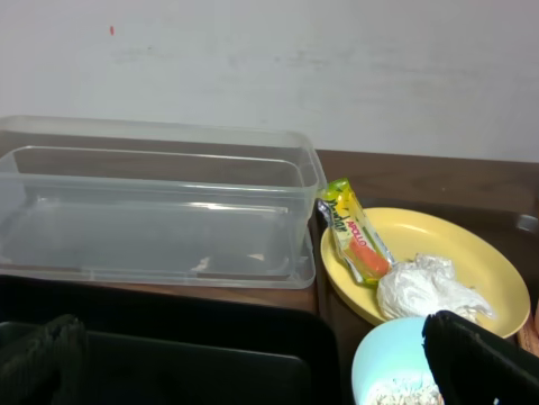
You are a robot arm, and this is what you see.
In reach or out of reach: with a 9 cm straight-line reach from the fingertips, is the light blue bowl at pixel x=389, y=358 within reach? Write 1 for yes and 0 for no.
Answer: 0
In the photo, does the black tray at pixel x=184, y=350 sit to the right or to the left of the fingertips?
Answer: Left
